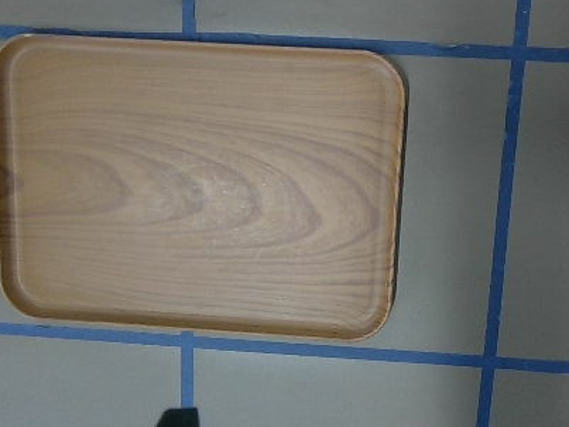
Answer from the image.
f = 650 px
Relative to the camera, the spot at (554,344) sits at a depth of 50 cm.
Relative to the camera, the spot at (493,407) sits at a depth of 52 cm.
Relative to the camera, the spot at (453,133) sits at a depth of 47 cm.
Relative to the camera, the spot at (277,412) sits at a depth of 54 cm.
